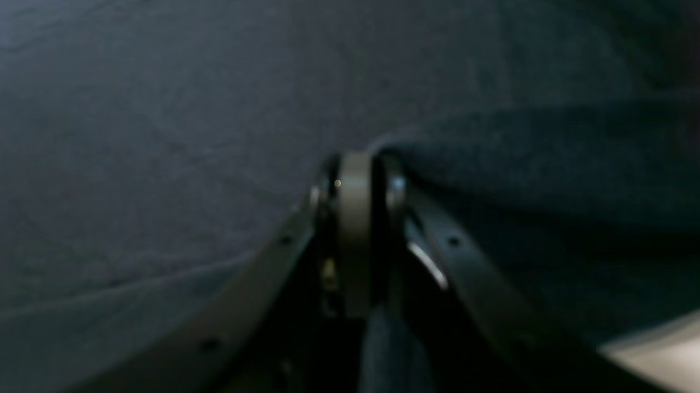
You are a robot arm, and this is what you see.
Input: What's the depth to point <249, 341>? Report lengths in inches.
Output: The distance between the lens and point <249, 341> is 2.3 inches.
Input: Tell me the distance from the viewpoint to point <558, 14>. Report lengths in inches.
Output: The image puts point <558, 14> at a depth of 8.3 inches.
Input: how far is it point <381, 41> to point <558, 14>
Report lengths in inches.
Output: In the real scene, point <381, 41> and point <558, 14> are separated by 3.9 inches, point to point.
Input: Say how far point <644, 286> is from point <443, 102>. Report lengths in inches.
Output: Between point <644, 286> and point <443, 102>, the distance is 5.0 inches.
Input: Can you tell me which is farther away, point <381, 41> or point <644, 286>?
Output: Out of point <381, 41> and point <644, 286>, the one further from the camera is point <381, 41>.
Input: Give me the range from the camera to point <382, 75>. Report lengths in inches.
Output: Relative to the camera, point <382, 75> sits at a depth of 9.0 inches.
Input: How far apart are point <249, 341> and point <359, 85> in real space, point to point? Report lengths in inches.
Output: A string stretched from point <249, 341> to point <359, 85> would measure 7.7 inches.
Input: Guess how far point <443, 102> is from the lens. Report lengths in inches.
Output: Along the camera's viewing axis, point <443, 102> is 8.2 inches out.
